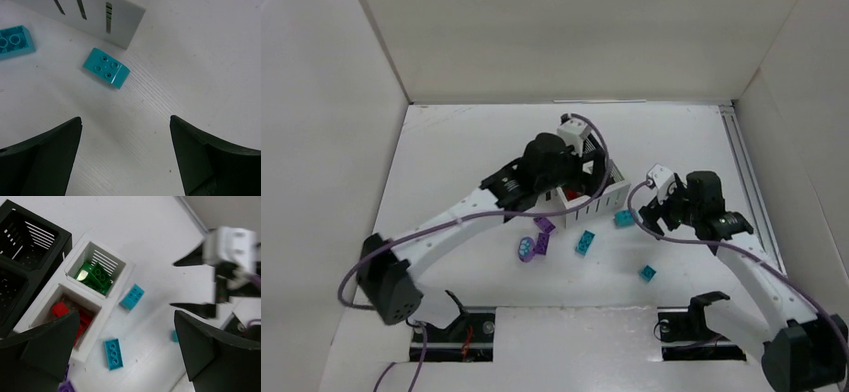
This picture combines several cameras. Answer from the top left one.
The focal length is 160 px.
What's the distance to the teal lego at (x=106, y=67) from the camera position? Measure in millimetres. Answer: Roughly 215 mm.
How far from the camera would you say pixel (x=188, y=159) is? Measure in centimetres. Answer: 10.1 cm or so.
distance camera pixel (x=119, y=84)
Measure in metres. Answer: Its depth is about 0.227 m.
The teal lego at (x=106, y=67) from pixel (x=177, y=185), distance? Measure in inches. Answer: Roughly 9.1 in.
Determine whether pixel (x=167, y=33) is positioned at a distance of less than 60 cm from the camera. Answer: Yes
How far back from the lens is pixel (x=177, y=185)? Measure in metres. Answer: 0.278 m from the camera.
